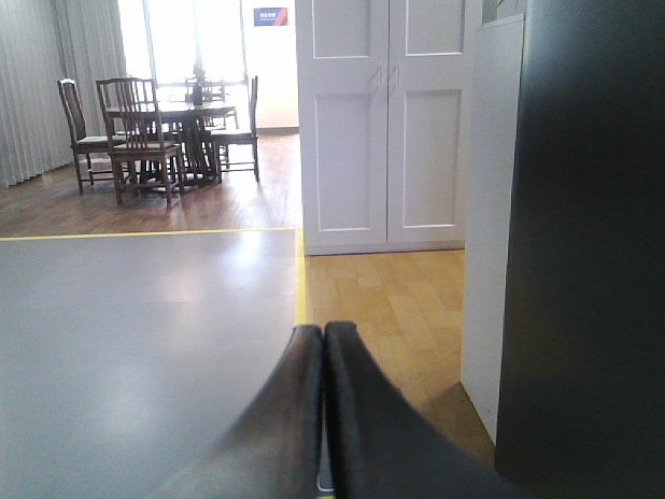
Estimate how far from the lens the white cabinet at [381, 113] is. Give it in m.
2.40
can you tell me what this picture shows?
a room seen from low down, with a smooth grey floor area beside wood flooring, a tall cabinet with double doors, and a dining table with wooden chairs near a bright window.
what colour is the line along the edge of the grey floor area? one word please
yellow
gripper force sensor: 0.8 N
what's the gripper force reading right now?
0.8 N
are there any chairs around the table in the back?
yes, there are
